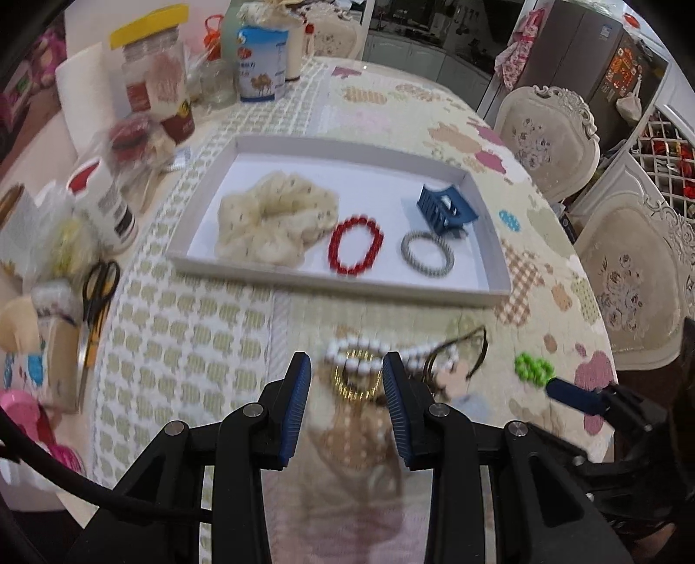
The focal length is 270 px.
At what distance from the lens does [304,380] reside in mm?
107

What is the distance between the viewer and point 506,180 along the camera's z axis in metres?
0.409

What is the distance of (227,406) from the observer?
18.1cm

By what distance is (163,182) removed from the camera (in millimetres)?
286

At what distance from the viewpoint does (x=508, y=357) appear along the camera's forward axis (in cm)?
23.7

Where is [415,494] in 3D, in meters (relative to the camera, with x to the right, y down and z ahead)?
(0.055, 0.165, 0.166)

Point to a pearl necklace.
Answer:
(369, 347)

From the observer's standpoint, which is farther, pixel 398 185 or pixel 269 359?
pixel 398 185

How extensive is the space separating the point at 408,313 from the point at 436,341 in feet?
0.122

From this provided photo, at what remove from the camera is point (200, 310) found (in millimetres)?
213

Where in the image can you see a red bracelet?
[356, 245]

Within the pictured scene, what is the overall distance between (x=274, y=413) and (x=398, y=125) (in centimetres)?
51.6

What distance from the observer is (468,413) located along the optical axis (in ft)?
0.671

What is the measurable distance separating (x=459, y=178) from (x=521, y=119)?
2.423ft

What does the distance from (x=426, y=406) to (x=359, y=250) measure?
0.201 meters

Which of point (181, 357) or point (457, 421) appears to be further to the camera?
point (181, 357)

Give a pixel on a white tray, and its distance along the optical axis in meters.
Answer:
(500, 278), 0.257 meters

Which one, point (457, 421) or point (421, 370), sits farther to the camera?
point (421, 370)

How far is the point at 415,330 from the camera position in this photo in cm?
23.7

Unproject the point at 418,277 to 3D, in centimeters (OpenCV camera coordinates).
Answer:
(7.1, -1.5, 26.2)
